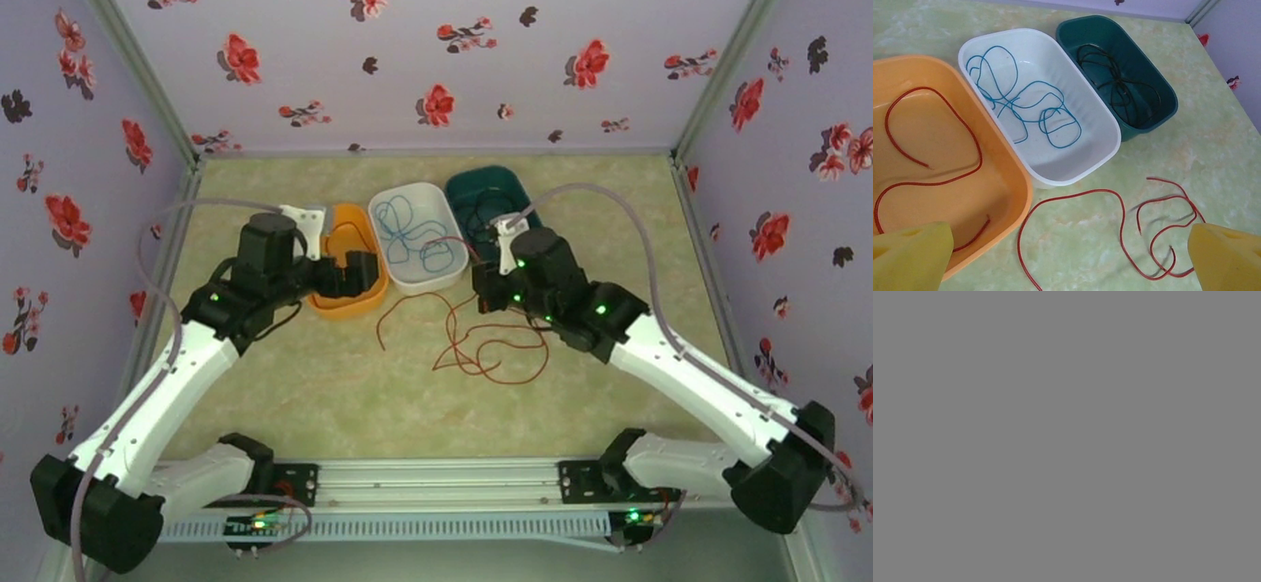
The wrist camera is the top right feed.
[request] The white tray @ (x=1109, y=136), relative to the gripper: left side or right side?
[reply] right
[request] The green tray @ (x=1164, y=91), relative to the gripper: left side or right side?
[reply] right
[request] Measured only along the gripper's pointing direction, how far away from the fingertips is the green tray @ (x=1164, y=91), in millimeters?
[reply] 383 millimeters
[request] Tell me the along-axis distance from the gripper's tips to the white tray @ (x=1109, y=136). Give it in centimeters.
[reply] 25.6 centimeters
